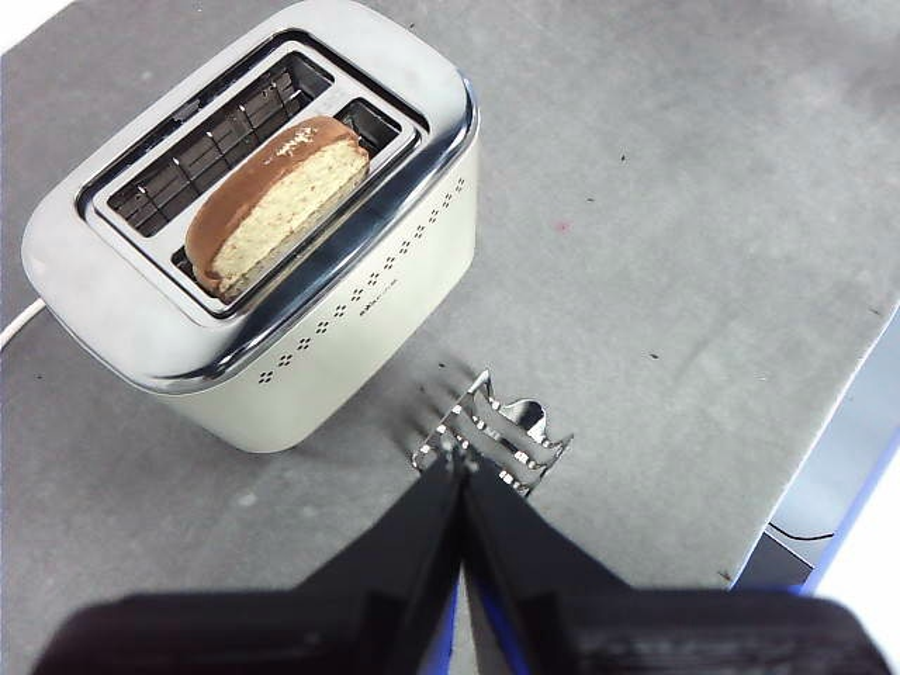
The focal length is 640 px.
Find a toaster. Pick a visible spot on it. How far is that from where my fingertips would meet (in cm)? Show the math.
Where the fingertips would meet: pixel (460, 467), depth ≈ 13.3 cm
Toaster: pixel (258, 366), depth ≈ 33.1 cm
Forward = object depth - fingertip depth = 33.1 - 13.3 = 19.8 cm
Right of the fingertips ≈ -10.5 cm
Down from the fingertips ≈ -1.2 cm
Straight-line distance = √(forward² + right² + down²) = √(19.8² + (-10.5)² + (-1.2)²) = 22.4 cm
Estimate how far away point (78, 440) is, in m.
0.482
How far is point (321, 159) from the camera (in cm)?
30.3
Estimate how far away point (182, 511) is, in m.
0.463
